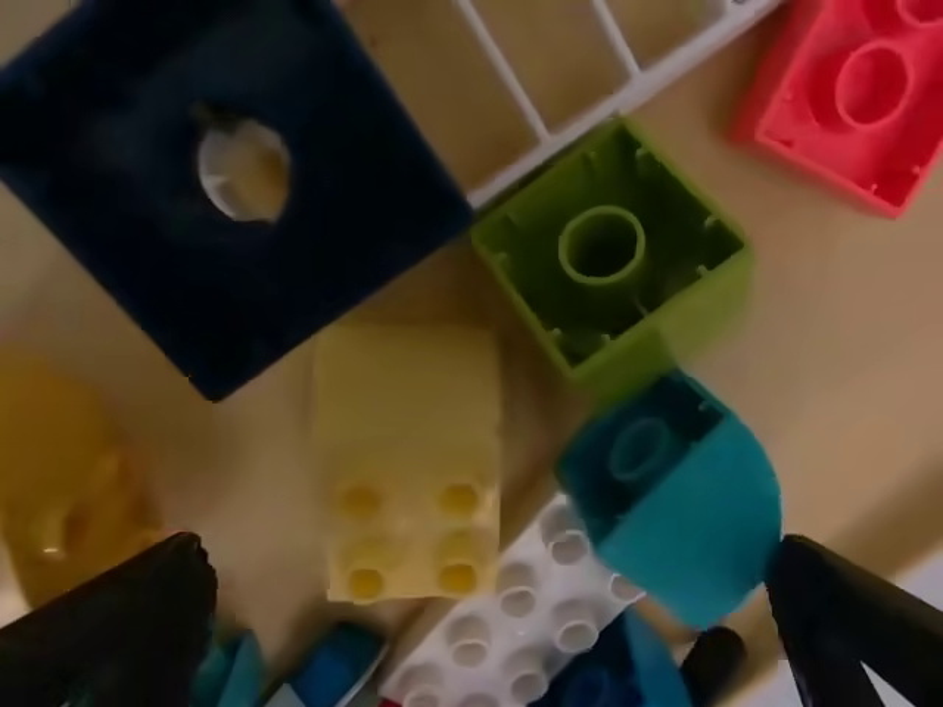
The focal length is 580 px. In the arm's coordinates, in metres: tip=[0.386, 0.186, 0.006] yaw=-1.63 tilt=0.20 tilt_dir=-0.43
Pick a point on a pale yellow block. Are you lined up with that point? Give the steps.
Pale yellow block: pixel (408, 458)
Spot straight below the gripper: (483, 540)
Gap right in the picture ≈ -0.013 m
Gap up in the picture ≈ 0.016 m
Picture right, in the arm's axes = (cos(yaw), sin(yaw)) = (cos(-1.63), sin(-1.63)) = (-0.059, -0.998)
Picture up, in the arm's axes = (-sin(yaw), cos(yaw)) = (0.998, -0.059)
Move = gap right × picture right + gap up × picture up = -0.013 × (-0.059, -0.998) + 0.016 × (0.998, -0.059) = (0.017, 0.012) m
Goal = tip + move = (0.386, 0.186) + (0.017, 0.012) = (0.403, 0.198) m
Distance to move = √(0.017² + 0.012²) = 0.021 m
Lined up (within 0.02 m)? 0.021 ≥ 0.02, so no
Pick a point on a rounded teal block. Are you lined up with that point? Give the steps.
Rounded teal block: pixel (685, 508)
Spot straight below the gripper: (483, 540)
Gap right in the picture ≈ 0.032 m
Gap up in the picture ≈ 0.010 m
Picture right, in the arm's axes = (cos(yaw), sin(yaw)) = (cos(-1.63), sin(-1.63)) = (-0.059, -0.998)
Picture up, in the arm's axes = (-sin(yaw), cos(yaw)) = (0.998, -0.059)
Move = gap right × picture right + gap up × picture up = 0.032 × (-0.059, -0.998) + 0.010 × (0.998, -0.059) = (0.008, -0.033) m
Goal = tip + move = (0.386, 0.186) + (0.008, -0.033) = (0.394, 0.153) m
Distance to move = √(0.008² + (-0.033)²) = 0.034 m
Lined up (within 0.02 m)? 0.034 ≥ 0.02, so no
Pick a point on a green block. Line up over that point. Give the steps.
Green block: pixel (612, 251)
Spot straight below the gripper: (483, 540)
Gap right in the picture ≈ 0.022 m
Gap up in the picture ≈ 0.050 m
Picture right, in the arm's axes = (cos(yaw), sin(yaw)) = (cos(-1.63), sin(-1.63)) = (-0.059, -0.998)
Picture up, in the arm's axes = (-sin(yaw), cos(yaw)) = (0.998, -0.059)
Move = gap right × picture right + gap up × picture up = 0.022 × (-0.059, -0.998) + 0.050 × (0.998, -0.059) = (0.049, -0.025) m
Goal = tip + move = (0.386, 0.186) + (0.049, -0.025) = (0.435, 0.161) m
Distance to move = √(0.049² + (-0.025)²) = 0.055 m
Already lined up (within 0.02 m)? 0.055 ≥ 0.02, so no
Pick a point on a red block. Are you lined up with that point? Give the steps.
Red block: pixel (855, 96)
Spot straight below the gripper: (483, 540)
Gap right in the picture ≈ 0.062 m
Gap up in the picture ≈ 0.075 m
Picture right, in the arm's axes = (cos(yaw), sin(yaw)) = (cos(-1.63), sin(-1.63)) = (-0.059, -0.998)
Picture up, in the arm's axes = (-sin(yaw), cos(yaw)) = (0.998, -0.059)
Move = gap right × picture right + gap up × picture up = 0.062 × (-0.059, -0.998) + 0.075 × (0.998, -0.059) = (0.071, -0.066) m
Goal = tip + move = (0.386, 0.186) + (0.071, -0.066) = (0.457, 0.120) m
Distance to move = √(0.071² + (-0.066)²) = 0.097 m
Lined up (within 0.02 m)? 0.097 ≥ 0.02, so no
